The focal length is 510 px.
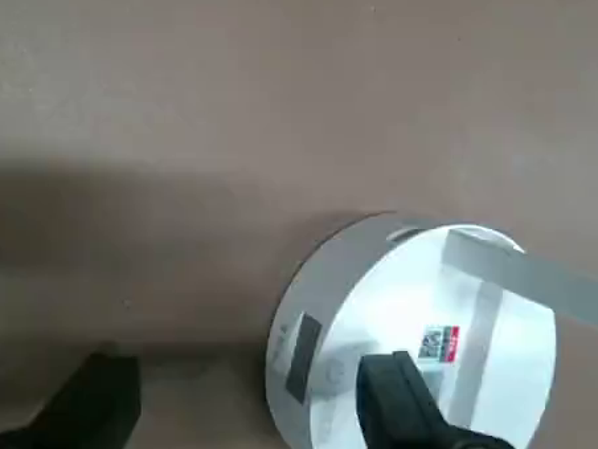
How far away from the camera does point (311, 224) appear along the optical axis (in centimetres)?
20.0

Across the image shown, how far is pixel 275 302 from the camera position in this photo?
19.7 cm

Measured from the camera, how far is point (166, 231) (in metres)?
0.175

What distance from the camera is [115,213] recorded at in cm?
16.6

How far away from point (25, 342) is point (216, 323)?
6.2 centimetres

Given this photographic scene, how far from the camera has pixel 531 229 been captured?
25.6 cm

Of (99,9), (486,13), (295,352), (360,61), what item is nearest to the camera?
(99,9)

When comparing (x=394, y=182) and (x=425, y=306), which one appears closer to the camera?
(x=425, y=306)

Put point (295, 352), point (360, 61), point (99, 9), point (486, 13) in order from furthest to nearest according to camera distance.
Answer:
point (486, 13)
point (360, 61)
point (295, 352)
point (99, 9)

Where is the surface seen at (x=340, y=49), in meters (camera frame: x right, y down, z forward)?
(0.016, -0.068, 0.195)

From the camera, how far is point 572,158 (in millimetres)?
263

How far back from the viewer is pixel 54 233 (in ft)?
0.521

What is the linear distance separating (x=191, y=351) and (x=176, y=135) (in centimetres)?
7.7

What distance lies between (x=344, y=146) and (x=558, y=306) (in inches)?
3.77

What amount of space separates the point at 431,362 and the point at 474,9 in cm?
15.1

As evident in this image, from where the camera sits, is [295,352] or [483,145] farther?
[483,145]

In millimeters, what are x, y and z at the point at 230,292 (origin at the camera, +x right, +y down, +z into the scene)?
(-25, 25, 188)

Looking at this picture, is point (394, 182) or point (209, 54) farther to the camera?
point (394, 182)

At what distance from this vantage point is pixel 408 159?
0.217 m

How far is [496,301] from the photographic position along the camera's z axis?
20.1cm

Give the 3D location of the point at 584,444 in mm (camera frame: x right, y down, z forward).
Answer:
(161, 124, 297)

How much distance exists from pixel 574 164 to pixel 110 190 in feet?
0.746

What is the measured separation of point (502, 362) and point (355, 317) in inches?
2.96
